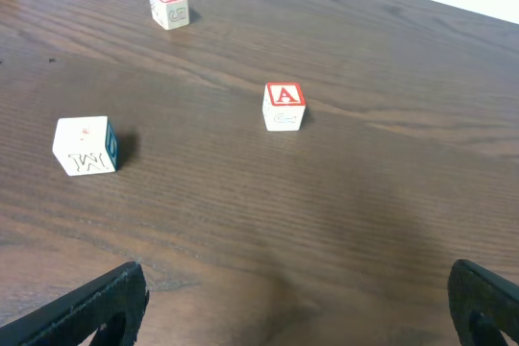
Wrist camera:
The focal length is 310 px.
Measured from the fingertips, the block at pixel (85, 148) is 0.180m away.
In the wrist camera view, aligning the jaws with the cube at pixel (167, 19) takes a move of 0.135m left and 0.082m up.
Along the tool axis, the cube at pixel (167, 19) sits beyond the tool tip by 0.294m.
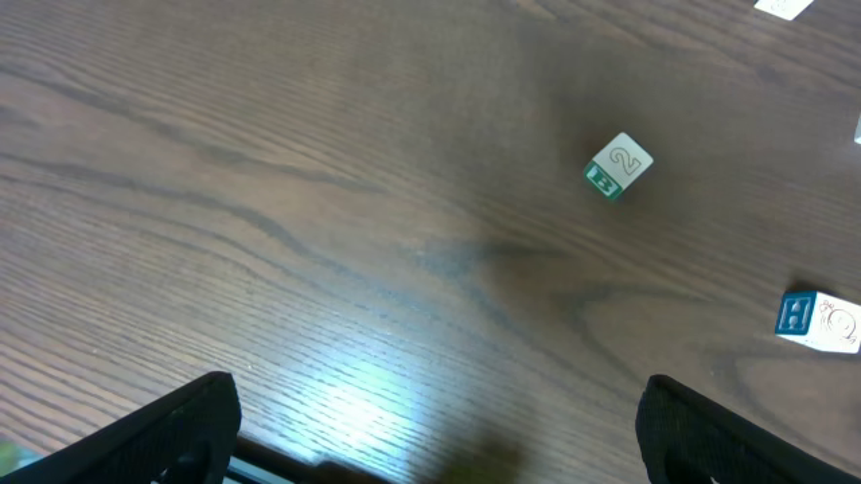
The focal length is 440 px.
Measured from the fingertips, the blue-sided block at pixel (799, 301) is 0.309m away.
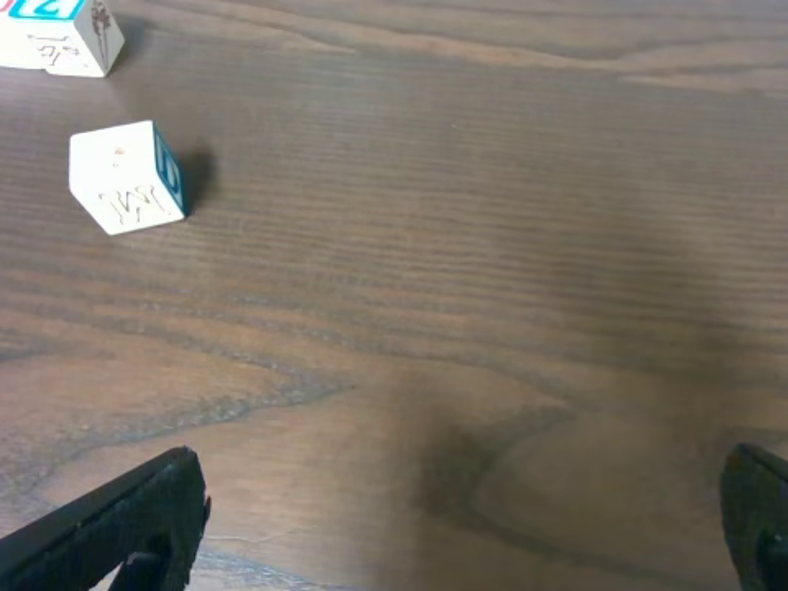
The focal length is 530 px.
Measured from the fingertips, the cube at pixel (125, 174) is 0.177m away.
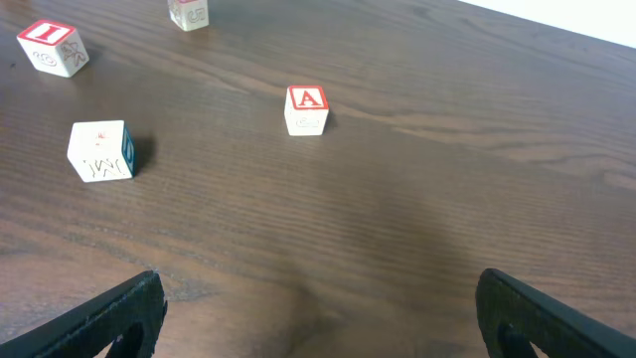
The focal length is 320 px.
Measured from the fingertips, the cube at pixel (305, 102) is 0.189m away.
